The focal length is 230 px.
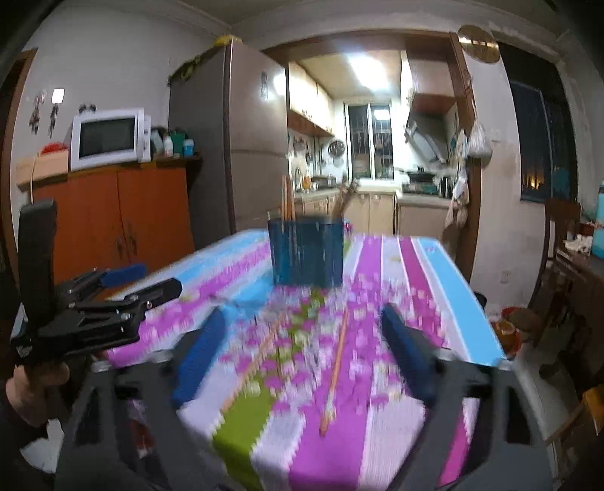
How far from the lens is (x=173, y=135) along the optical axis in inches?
36.30

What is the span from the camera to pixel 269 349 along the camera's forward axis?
290mm

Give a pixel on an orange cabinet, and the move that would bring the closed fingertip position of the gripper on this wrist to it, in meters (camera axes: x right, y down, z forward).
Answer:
[113, 227], offset (-0.783, -0.131, 0.587)

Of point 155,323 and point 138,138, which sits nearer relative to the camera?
point 155,323

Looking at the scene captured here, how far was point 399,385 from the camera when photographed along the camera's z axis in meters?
0.210

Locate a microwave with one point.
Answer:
[110,138]

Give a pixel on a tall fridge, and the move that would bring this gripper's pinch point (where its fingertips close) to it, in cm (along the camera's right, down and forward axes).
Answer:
[227, 151], offset (-37.2, -51.6, 88.6)

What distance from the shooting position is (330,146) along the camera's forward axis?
3.474m

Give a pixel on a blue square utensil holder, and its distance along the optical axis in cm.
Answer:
(308,253), 42.7 cm

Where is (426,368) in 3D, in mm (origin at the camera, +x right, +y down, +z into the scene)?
(46, 44, 69)

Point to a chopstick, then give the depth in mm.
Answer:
(336, 363), 259 mm

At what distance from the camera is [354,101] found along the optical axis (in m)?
3.158

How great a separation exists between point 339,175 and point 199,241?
2.839 metres

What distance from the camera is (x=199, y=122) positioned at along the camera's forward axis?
106.1 cm

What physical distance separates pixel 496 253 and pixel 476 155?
0.686 meters

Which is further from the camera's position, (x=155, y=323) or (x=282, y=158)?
(x=282, y=158)

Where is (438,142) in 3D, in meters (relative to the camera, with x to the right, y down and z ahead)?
(1.354, -1.080, 1.849)

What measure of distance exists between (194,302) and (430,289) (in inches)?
18.52

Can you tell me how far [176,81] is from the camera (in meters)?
1.074

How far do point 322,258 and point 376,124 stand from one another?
3667 millimetres

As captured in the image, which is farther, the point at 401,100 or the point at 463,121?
the point at 401,100

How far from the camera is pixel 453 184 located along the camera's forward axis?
1641 millimetres
